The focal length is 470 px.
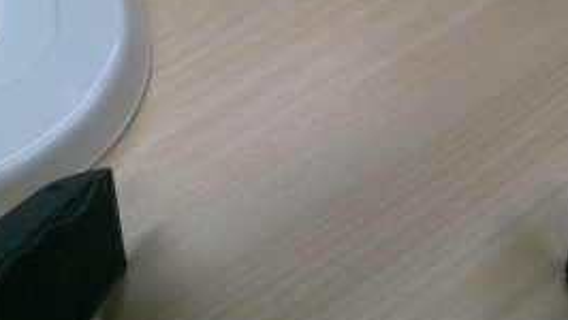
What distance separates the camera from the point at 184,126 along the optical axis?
0.377 ft

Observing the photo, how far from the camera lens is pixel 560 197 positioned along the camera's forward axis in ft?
0.336

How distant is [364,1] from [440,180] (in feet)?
0.187

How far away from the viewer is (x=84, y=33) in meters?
0.113

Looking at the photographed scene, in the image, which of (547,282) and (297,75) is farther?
(297,75)

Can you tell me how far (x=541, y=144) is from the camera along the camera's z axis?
109 millimetres

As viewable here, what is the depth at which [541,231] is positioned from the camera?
0.099 meters

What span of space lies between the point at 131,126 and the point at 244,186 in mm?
33

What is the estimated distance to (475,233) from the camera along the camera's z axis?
0.100m

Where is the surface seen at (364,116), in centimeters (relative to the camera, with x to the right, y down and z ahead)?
(2.0, -1.1, 11.4)

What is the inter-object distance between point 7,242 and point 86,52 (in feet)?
0.199

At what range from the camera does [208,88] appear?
0.119 meters

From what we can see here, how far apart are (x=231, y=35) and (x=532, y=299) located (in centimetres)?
9.7

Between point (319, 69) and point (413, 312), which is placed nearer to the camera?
point (413, 312)

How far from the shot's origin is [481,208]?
10.2 centimetres

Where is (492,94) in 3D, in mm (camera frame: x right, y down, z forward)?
(53, -17, 115)

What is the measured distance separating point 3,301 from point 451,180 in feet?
0.290

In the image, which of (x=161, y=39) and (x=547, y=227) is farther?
(x=161, y=39)

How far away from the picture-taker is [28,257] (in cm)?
6.1

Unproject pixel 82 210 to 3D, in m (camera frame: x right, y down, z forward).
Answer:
(-0.031, 0.008, 0.073)

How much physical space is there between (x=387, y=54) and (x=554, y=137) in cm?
4.6
